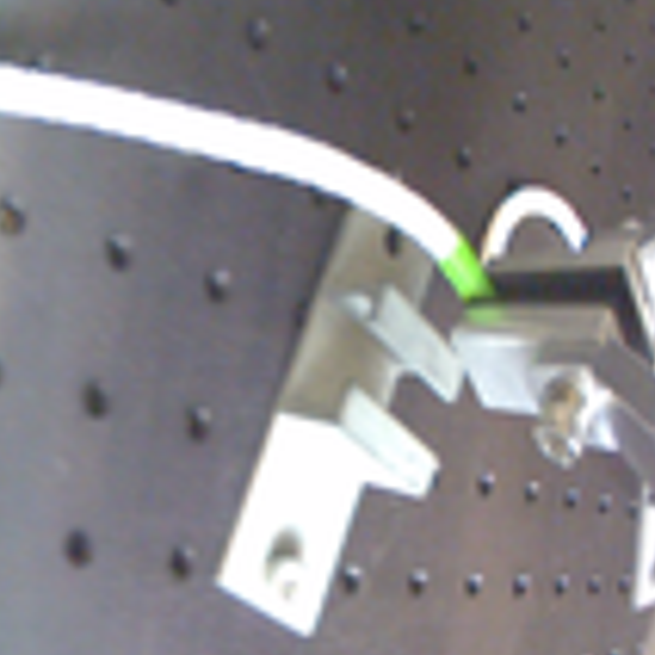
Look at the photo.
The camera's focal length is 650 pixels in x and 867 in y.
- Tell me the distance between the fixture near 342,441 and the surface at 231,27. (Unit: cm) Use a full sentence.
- The real-world distance between the fixture near 342,441 and the surface at 231,27 is approximately 8.1 cm.
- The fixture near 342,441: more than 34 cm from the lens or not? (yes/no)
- no
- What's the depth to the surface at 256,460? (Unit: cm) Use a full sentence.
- The depth of the surface at 256,460 is 15.7 cm.
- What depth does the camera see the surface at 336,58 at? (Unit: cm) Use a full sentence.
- The distance from the camera to the surface at 336,58 is 17.2 cm.
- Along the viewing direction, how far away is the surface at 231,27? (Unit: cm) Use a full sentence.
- The surface at 231,27 has a depth from the camera of 15.4 cm.
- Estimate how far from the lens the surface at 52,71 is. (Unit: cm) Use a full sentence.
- From where the picture was taken, the surface at 52,71 is about 12.9 cm away.
